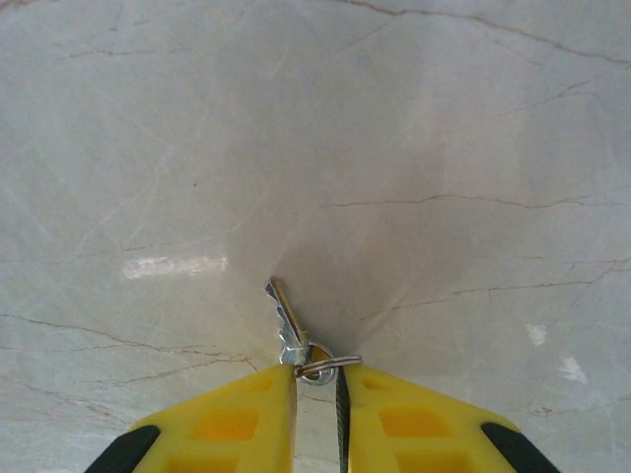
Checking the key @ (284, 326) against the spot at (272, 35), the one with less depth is the spot at (272, 35).
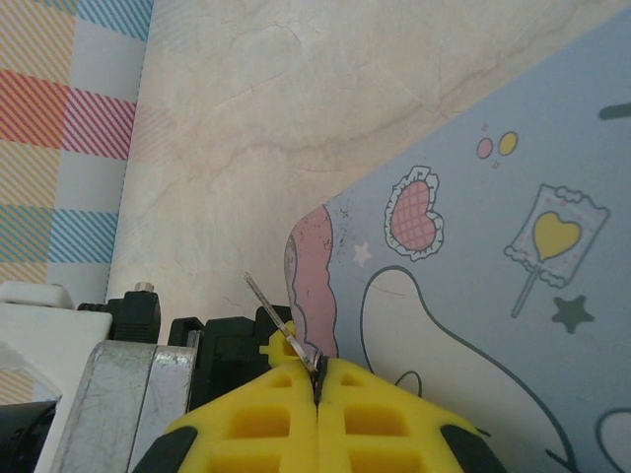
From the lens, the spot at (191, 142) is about 36.9 cm away.
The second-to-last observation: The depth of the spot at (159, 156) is 7.6 cm.
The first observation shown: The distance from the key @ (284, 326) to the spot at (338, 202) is 3.3 cm.
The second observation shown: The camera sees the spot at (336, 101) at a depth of 21.5 cm.
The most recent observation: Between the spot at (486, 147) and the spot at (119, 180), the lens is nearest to the spot at (486, 147).
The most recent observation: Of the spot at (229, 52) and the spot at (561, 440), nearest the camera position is the spot at (561, 440).
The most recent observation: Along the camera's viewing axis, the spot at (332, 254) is 10.4 cm out.
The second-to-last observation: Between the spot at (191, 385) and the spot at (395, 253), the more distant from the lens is the spot at (191, 385).
